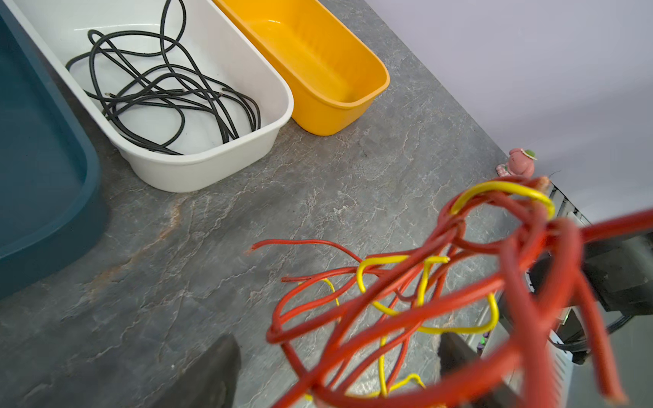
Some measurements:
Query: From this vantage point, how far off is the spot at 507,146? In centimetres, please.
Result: Roughly 58.9 cm.
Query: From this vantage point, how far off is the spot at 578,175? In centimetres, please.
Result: Roughly 53.0 cm.
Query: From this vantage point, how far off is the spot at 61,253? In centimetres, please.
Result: Roughly 16.9 cm.
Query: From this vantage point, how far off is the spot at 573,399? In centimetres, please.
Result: Roughly 30.0 cm.
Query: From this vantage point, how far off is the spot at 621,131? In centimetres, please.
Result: Roughly 45.9 cm.
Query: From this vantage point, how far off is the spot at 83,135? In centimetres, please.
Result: Roughly 17.4 cm.
